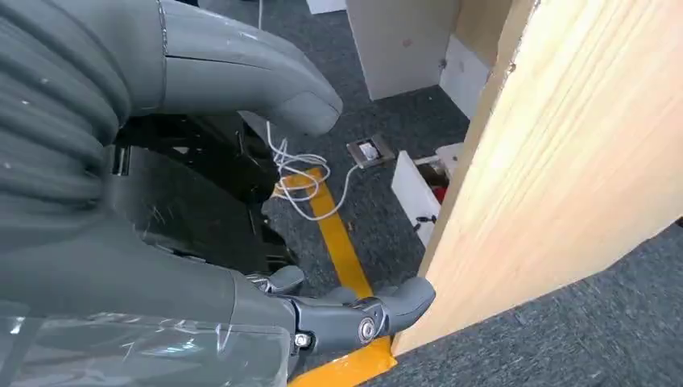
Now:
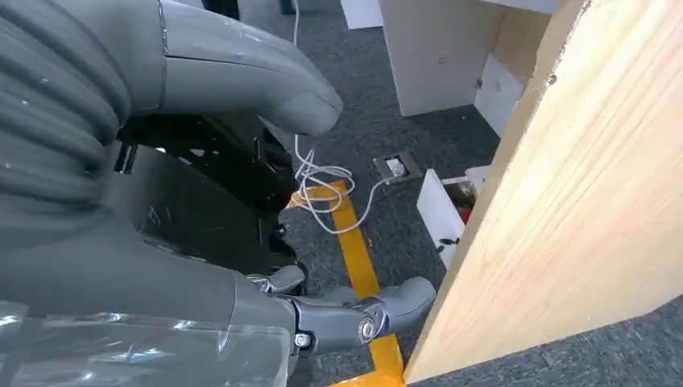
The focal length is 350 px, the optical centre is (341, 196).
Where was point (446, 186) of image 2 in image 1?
[419, 166]
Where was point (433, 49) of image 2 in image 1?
[397, 32]
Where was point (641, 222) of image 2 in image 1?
[594, 186]
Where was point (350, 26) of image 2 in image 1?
[312, 11]
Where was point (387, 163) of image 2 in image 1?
[360, 147]
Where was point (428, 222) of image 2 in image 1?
[404, 202]
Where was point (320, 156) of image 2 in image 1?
[293, 144]
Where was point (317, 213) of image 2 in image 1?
[295, 201]
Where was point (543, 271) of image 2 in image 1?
[513, 237]
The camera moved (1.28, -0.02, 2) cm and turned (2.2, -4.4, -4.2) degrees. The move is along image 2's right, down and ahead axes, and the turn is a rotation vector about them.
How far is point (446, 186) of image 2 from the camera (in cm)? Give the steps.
Match in image 1: (419, 166)
Lens distortion: small
Corrected for the turn = (419, 166) rotated by (-2.2, 4.4, 4.2) degrees = (449, 186)
Disparity in x = 449 - 446 = 3 px, too small to triangulate
Depth by eye ≈ 97.2 cm
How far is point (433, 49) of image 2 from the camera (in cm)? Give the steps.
Match in image 1: (397, 32)
Lens distortion: small
Corrected for the turn = (397, 32) rotated by (-2.2, 4.4, 4.2) degrees = (435, 51)
Disparity in x = 435 - 433 = 2 px, too small to triangulate
Depth by eye ≈ 117.1 cm
